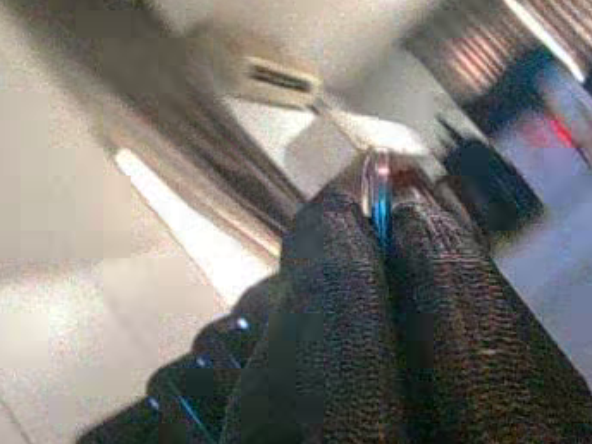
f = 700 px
How far back from the lens is point (x=326, y=293)?
(A) 1.8 inches
(B) 4.3 inches
(C) 1.1 inches
(D) 2.7 inches
(D) 2.7 inches
How much distance separates the camera from point (x=307, y=210)?
(A) 6.3 inches
(B) 3.4 inches
(B) 3.4 inches
What's the distance from my viewpoint to point (x=305, y=434)?
(A) 1.2 inches
(B) 2.3 inches
(C) 4.6 inches
(B) 2.3 inches
